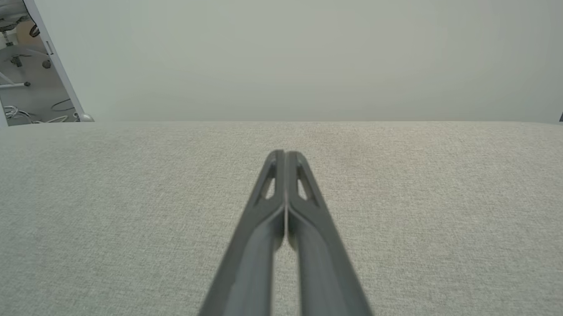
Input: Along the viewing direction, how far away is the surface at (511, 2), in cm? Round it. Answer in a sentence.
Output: The surface at (511, 2) is at a depth of 48 cm.
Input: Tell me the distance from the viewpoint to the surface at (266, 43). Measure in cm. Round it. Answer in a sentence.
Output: In this image, the depth of the surface at (266, 43) is roughly 62 cm.
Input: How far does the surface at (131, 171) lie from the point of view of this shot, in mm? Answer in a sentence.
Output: Measured from the camera, the surface at (131, 171) is 377 mm away.
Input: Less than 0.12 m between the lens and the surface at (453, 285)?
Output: no
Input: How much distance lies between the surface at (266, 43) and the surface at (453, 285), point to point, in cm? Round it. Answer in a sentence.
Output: The 3D distance between the surface at (266, 43) and the surface at (453, 285) comes to 53 cm.
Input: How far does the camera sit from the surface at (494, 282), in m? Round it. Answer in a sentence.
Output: The surface at (494, 282) sits 0.23 m from the camera.
